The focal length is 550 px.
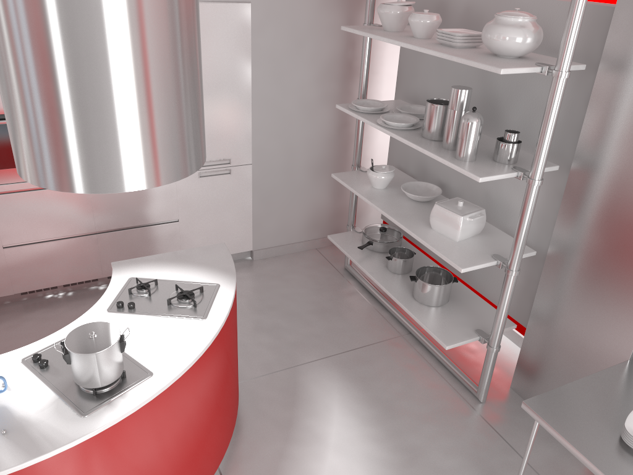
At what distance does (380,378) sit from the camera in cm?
345

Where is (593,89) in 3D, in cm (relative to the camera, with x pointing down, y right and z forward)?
(-70, 130, 258)

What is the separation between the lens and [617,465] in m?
2.08

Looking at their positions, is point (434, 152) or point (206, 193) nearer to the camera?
point (434, 152)

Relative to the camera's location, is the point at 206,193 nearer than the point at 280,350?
No

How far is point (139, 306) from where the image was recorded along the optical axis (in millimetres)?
2499

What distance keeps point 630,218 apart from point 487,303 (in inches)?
46.0

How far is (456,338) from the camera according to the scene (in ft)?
10.4

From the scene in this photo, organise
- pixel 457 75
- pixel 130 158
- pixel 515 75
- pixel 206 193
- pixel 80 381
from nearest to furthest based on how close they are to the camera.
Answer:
pixel 130 158 < pixel 80 381 < pixel 515 75 < pixel 457 75 < pixel 206 193

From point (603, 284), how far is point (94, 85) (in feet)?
8.00

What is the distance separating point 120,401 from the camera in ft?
6.50

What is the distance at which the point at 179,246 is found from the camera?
14.2 feet

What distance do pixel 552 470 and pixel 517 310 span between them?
0.91 meters

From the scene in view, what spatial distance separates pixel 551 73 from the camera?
2497mm

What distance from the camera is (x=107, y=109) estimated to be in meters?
1.61

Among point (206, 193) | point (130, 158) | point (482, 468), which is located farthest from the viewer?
point (206, 193)

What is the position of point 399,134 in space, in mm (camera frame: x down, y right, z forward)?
(-603, 484, 3213)

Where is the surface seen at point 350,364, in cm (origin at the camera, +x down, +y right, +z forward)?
(82, 22, 355)

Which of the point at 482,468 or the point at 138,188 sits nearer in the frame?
the point at 138,188

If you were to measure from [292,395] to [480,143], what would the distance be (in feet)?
6.05

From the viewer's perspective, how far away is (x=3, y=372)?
6.84 feet

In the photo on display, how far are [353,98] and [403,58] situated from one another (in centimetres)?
60

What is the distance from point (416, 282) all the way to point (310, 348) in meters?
0.84
